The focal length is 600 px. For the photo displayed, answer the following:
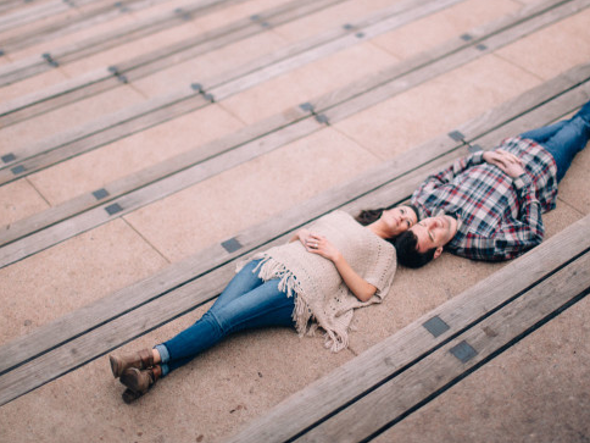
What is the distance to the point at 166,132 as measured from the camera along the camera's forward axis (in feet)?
15.8

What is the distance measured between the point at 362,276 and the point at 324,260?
0.86ft

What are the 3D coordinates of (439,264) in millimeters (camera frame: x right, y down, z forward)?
(848, 247, 3484)

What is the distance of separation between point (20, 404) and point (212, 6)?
15.0ft

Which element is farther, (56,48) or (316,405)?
(56,48)

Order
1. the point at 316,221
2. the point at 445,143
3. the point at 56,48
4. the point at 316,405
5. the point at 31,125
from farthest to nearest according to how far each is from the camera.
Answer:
the point at 56,48 > the point at 31,125 > the point at 445,143 > the point at 316,221 > the point at 316,405

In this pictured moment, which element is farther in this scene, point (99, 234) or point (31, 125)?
point (31, 125)

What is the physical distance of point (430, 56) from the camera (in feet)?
16.8

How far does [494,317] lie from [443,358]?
1.20 ft

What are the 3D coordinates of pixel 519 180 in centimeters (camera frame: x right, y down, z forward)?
(135, -25, 353)

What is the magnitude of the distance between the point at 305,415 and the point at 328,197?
1.56 m

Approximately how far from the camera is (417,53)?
17.1 ft

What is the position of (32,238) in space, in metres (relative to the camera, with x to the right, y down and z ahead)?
(-1.69, 0.10, 4.01)

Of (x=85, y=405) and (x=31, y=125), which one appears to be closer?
(x=85, y=405)

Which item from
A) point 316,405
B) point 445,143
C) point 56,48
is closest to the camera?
point 316,405

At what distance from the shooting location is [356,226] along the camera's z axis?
3.36 m

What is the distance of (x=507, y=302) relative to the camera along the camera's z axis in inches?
124

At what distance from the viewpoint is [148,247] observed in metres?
3.86

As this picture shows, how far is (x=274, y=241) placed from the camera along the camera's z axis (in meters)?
3.75

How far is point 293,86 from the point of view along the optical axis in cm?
508

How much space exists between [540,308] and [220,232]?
6.48ft

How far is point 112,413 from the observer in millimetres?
3045

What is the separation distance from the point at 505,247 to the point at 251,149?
6.59ft
